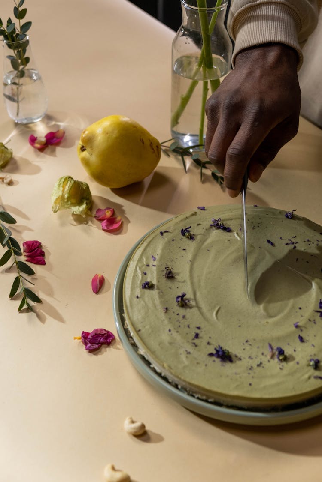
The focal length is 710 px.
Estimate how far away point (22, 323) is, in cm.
72.2
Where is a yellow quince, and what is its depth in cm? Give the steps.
Pixel: (117, 151)
Endpoints: (78, 145), (159, 157)
Size in the image = sqrt((159 - 78)^2 + (157 - 145)^2) = 82 px
Actual size: about 9.5 cm
Distance = focal length * actual size / size in the image = 710 * 9.5 / 82 = 82.3 cm
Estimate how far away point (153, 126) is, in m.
0.970
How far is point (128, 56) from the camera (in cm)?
112.2
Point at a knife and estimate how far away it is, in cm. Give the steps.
Pixel: (244, 226)
Endpoints: (246, 169), (248, 297)
Size in the image = sqrt((248 - 246)^2 + (297 - 169)^2) = 128 px
Actual size: about 13.4 cm
Distance = focal length * actual size / size in the image = 710 * 13.4 / 128 = 74.3 cm
